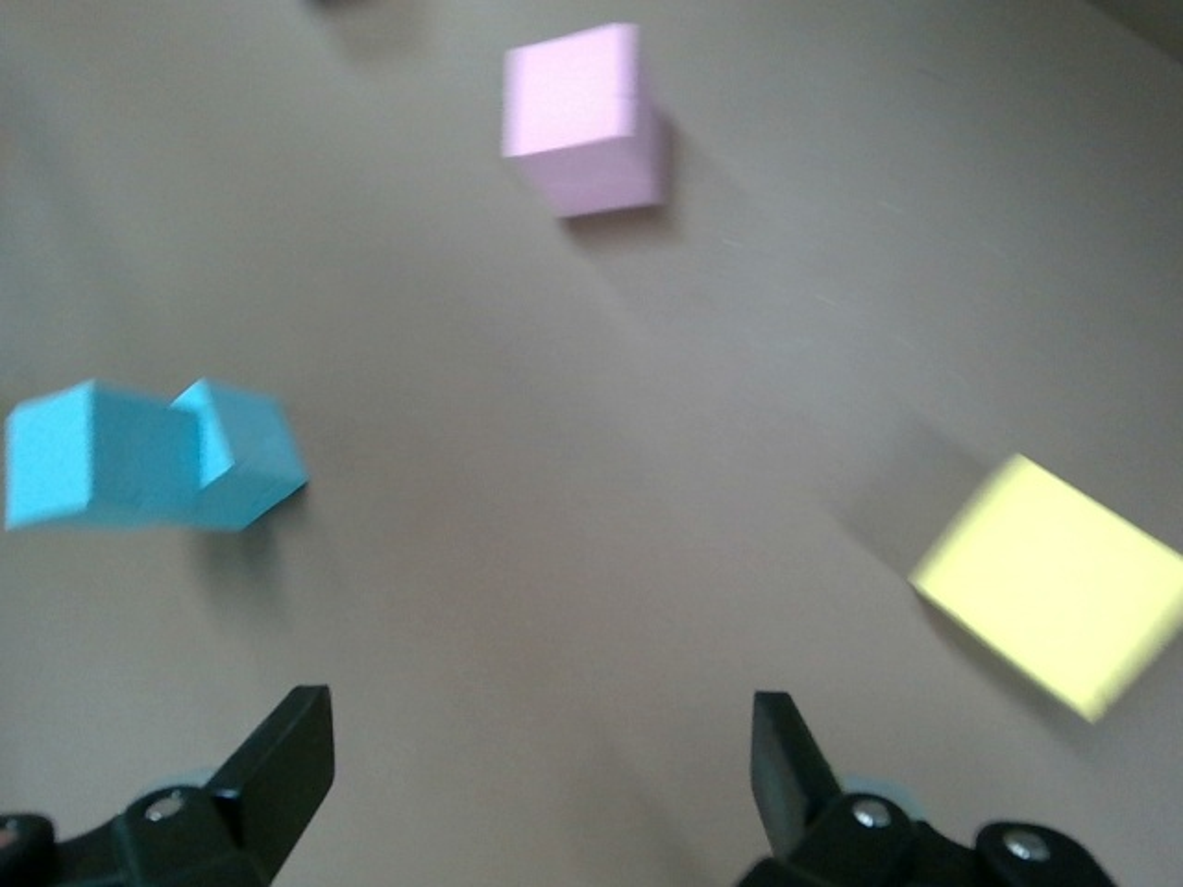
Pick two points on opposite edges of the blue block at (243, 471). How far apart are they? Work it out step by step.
Physical size ≈ 8.2 cm
Edge pixels: (233, 388), (250, 522)
Size in pixels = √((250 - 233)² + (522 - 388)²) = 135 px
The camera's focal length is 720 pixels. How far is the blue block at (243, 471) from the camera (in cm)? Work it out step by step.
Depth = focal length · physical size / size in pixels = 720 · 8.2 / 135 = 43.7 cm
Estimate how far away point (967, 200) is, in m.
0.331
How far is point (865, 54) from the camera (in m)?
0.361
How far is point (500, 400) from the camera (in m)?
0.402
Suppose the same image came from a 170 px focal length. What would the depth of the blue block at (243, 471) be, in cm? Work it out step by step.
Depth = focal length · physical size / size in pixels = 170 · 8.2 / 135 = 10.3 cm
